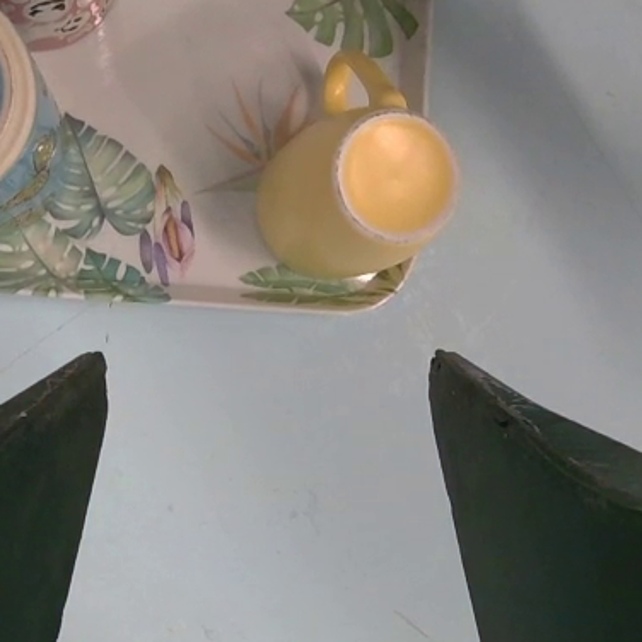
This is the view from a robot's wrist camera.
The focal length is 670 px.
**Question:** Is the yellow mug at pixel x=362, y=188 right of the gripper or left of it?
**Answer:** That's right.

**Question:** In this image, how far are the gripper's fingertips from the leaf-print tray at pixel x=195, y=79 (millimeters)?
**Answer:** Something like 251 mm.

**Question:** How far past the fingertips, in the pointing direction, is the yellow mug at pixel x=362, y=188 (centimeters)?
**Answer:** That'd be 12.2 cm.

